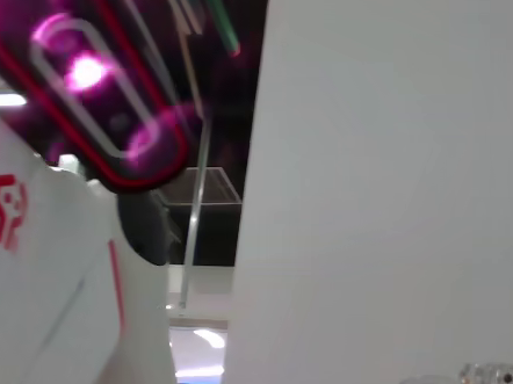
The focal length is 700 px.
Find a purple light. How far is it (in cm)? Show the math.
Location: (88, 70)
Endpoints: (69, 88), (98, 59)
Size in pixels = sqrt((98 - 69)^2 + (88 - 59)^2) = 41 px
Physical size: about 1.5 cm
Depth = focal length * physical size / size in pixels = 700 * 1.5 / 41 = 25.6 cm
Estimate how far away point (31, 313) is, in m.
0.301
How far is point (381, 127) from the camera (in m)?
0.813
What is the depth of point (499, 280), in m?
0.731
